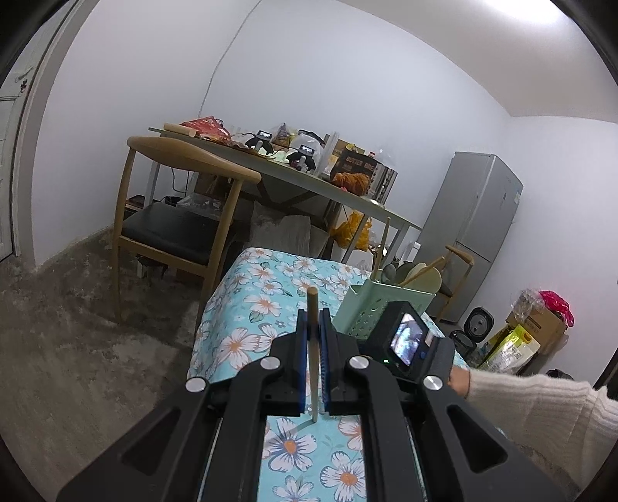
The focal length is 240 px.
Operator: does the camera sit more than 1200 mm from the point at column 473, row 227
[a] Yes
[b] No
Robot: [a]
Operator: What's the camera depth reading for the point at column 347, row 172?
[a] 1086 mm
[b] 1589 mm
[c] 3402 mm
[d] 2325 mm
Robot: [a]
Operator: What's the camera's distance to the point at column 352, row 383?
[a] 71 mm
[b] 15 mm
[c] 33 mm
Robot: [a]
